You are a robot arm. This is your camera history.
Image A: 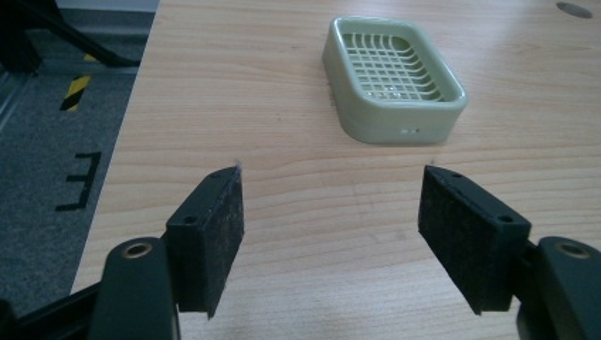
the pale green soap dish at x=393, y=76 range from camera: 0.246 m.
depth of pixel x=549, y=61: 0.327 m.
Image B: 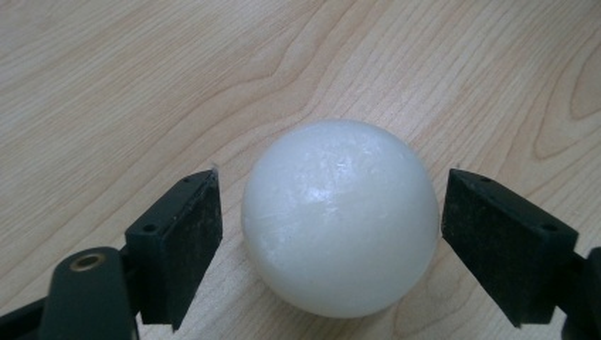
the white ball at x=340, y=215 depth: 0.093 m.
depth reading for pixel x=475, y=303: 0.118 m.
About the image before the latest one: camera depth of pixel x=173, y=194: 0.176 m.
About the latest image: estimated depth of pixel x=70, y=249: 0.131 m.
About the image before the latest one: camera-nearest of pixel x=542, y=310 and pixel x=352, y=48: Pixel x=542, y=310.
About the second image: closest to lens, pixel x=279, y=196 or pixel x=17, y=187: Pixel x=279, y=196.
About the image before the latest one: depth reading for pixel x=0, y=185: 0.968 m.
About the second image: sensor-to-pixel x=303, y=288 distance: 0.092 m.
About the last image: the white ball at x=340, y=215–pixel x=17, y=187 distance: 0.150 m.
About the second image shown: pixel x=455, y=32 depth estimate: 0.157 m.
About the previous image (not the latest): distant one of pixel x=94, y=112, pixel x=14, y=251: Pixel x=94, y=112.
